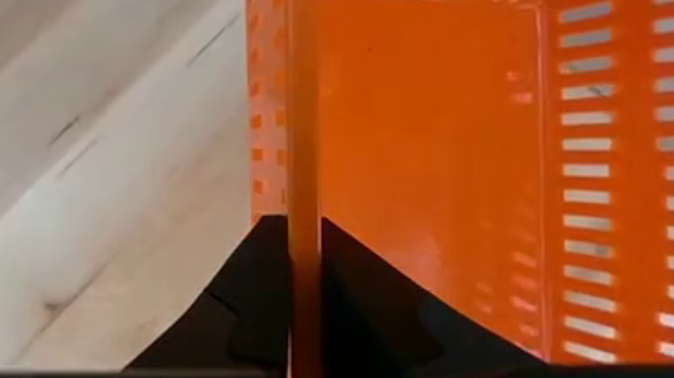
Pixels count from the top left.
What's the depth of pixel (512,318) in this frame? 19.0 centimetres.
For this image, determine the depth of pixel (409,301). I'd estimate 7.5 centimetres.
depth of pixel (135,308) Roughly 25.4 centimetres from the viewpoint.
